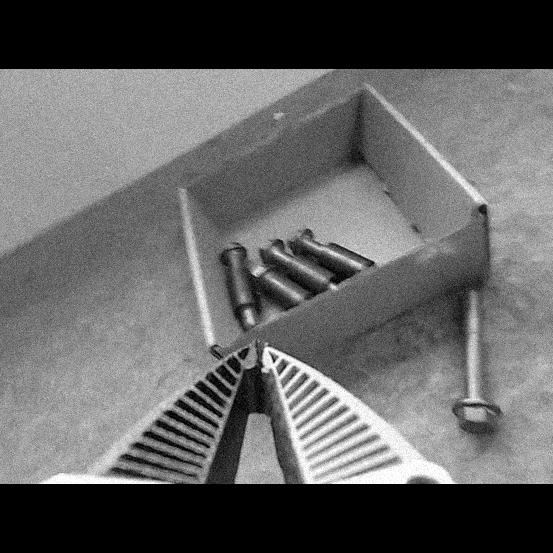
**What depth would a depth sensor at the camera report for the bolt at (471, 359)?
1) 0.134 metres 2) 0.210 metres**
2)

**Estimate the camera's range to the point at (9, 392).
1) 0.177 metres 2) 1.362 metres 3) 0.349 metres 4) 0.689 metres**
3)

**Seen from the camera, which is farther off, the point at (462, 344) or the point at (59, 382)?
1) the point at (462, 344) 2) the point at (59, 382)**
2)

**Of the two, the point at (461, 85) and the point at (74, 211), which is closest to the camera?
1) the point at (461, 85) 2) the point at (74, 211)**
1)

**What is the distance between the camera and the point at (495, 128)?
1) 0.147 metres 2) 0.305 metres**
2)

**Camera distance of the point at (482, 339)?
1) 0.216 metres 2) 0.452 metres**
1)

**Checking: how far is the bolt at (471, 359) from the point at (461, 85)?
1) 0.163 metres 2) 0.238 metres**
2)

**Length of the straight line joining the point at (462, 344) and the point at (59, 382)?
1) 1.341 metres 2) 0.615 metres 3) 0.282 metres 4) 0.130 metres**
3)

